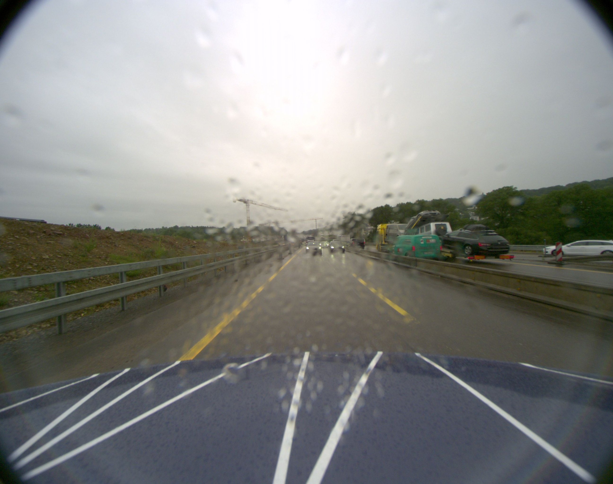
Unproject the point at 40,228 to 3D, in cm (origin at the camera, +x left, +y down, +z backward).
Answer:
(1346, -78, -1085)

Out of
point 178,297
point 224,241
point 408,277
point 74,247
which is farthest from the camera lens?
point 224,241

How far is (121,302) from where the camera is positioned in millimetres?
4792

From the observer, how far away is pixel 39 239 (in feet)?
33.1

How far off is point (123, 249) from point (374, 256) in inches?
702

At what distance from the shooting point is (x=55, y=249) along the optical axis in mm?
10159

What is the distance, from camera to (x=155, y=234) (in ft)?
60.8

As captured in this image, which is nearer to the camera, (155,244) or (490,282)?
(490,282)

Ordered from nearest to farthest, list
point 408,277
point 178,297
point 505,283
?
point 505,283
point 178,297
point 408,277

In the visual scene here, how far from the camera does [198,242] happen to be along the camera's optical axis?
80.9 ft

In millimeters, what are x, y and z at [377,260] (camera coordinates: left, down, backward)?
(-5482, 1248, -17021)

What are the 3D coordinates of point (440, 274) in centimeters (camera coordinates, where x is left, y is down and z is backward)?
(-538, 124, -874)

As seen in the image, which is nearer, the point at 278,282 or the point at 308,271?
the point at 278,282

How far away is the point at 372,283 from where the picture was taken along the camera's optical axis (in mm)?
8142

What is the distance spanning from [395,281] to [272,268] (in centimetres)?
768

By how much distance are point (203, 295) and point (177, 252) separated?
1344 centimetres

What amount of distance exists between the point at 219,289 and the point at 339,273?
564cm

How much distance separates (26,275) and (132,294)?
22.5ft

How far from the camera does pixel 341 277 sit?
389 inches

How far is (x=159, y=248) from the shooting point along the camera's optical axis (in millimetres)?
15309

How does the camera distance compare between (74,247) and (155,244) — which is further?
(155,244)

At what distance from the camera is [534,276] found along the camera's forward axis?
8881 mm

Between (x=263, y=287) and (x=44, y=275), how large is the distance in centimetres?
861
